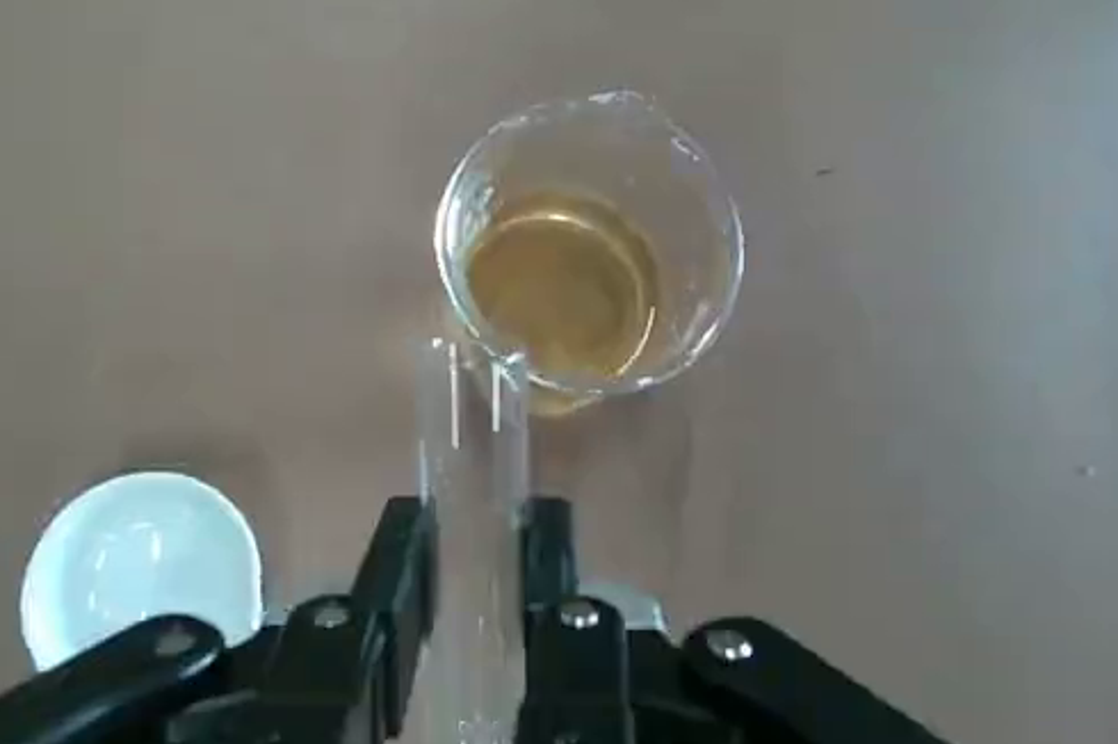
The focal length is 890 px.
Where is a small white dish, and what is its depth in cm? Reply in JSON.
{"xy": [142, 564], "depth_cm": 26.1}
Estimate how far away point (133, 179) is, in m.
0.312
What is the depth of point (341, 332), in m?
0.307
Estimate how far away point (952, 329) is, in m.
0.336
